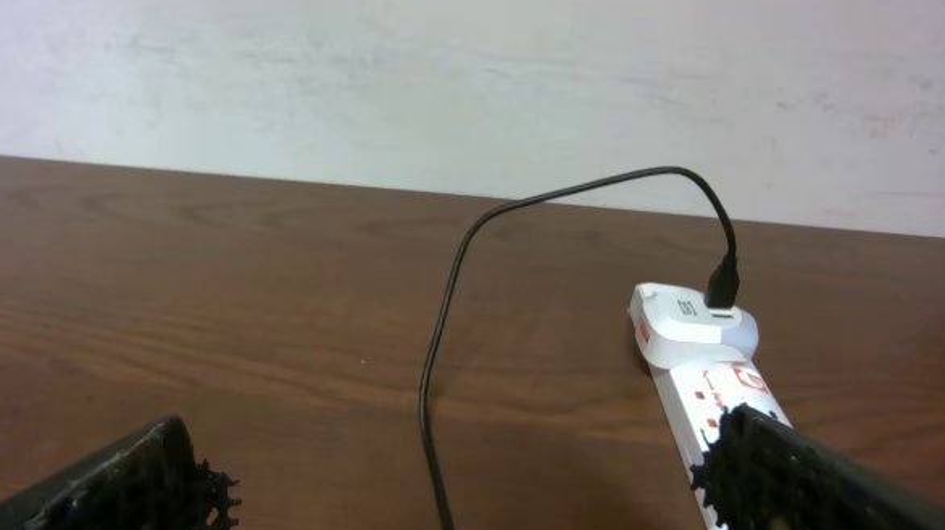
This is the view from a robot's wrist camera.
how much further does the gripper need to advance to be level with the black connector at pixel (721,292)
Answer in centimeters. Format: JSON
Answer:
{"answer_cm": 22.7}
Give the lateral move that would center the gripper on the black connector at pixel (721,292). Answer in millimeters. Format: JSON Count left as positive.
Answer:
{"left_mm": -174}
